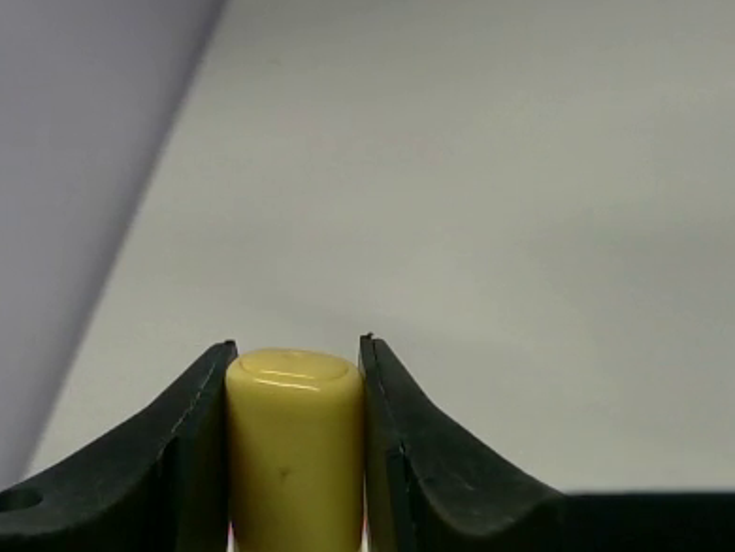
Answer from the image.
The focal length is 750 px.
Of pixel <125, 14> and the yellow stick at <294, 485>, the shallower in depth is the yellow stick at <294, 485>.
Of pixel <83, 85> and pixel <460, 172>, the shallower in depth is pixel <460, 172>.
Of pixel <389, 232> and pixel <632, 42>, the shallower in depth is pixel <632, 42>.
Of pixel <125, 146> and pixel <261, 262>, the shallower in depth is pixel <261, 262>.
